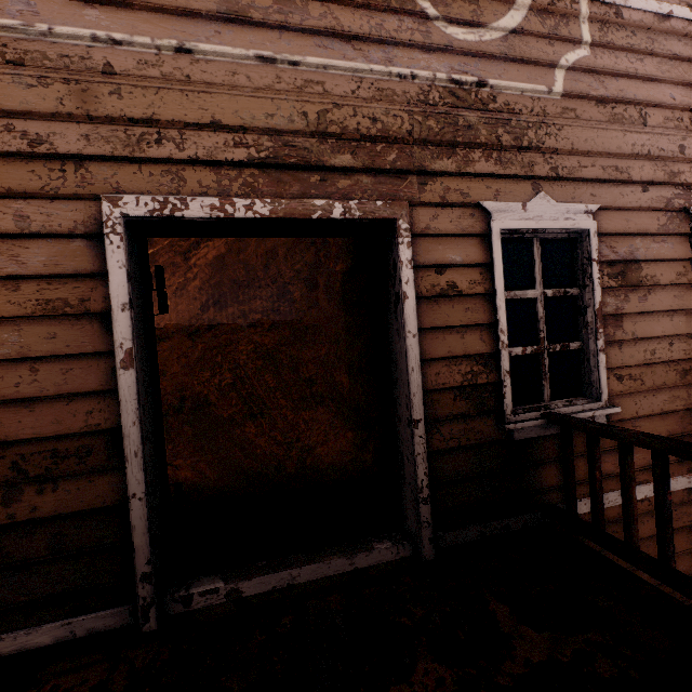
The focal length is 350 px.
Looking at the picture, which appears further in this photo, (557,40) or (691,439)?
(691,439)

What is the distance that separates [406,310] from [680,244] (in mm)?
2670

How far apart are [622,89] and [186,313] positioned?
13172mm

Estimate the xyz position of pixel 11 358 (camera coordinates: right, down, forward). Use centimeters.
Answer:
(-174, 6, 180)

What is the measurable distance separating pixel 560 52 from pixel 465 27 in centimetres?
82

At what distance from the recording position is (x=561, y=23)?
105 inches

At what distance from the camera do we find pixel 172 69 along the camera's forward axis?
200cm

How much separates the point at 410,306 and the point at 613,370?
74.4 inches

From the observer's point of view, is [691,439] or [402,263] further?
[691,439]

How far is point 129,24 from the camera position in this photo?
1.94m

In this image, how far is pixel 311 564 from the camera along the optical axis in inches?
85.5

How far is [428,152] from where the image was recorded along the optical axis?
94.0 inches

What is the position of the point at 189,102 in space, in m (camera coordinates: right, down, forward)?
(-0.91, -1.41, 2.01)

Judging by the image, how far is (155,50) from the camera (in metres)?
1.98

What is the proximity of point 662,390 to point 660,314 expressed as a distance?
647 mm

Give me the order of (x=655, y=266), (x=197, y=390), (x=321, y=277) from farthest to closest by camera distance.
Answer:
1. (x=321, y=277)
2. (x=197, y=390)
3. (x=655, y=266)

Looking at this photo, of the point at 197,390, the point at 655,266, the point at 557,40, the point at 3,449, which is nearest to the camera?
the point at 3,449

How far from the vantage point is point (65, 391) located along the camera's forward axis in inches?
73.0

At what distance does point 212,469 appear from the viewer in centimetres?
427

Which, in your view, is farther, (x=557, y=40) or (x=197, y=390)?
(x=197, y=390)

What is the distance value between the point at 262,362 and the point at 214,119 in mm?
2885

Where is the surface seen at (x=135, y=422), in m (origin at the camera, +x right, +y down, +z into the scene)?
(-1.12, 0.40, 1.84)

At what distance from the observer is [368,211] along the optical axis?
7.07 feet
